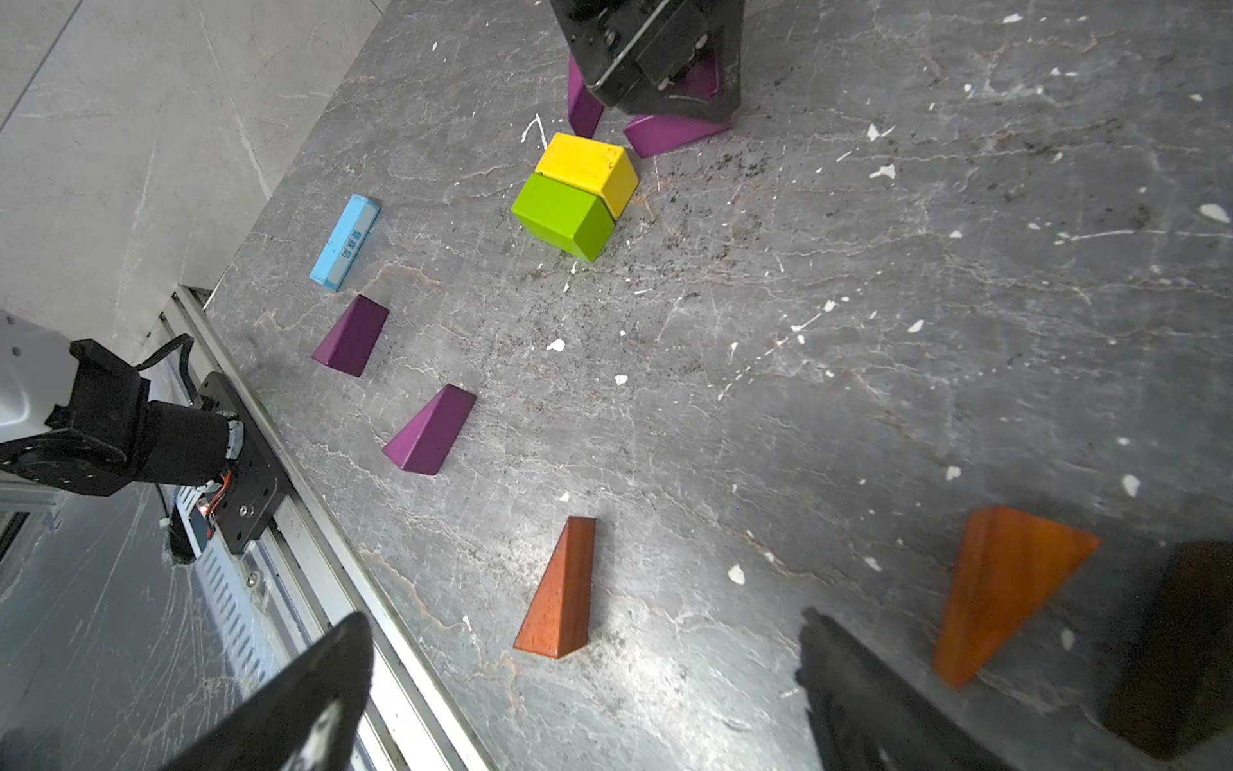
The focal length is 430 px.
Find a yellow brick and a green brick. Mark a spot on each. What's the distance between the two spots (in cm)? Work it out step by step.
Yellow brick: at (588, 164), depth ≈ 26.9 cm
Green brick: at (562, 215), depth ≈ 26.8 cm
Gap across the image ≈ 3.4 cm
Depth gap = 26.9 − 26.8 = 0.1 cm
Distance = √(gap across the image² + depth gap²) = √(3.4² + 0.1²) = 3.4 cm
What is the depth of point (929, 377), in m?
0.190
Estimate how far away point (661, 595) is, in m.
0.212
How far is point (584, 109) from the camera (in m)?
0.300
